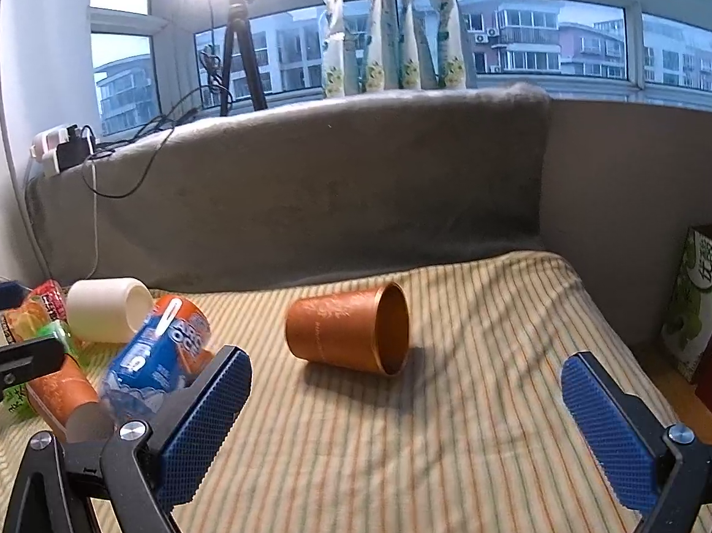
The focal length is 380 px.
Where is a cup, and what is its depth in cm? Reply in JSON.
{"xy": [358, 329], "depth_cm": 25.4}
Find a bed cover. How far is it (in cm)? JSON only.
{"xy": [358, 514], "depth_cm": 17.3}
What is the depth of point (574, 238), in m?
0.484
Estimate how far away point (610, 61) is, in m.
1.098
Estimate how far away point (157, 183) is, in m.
0.418
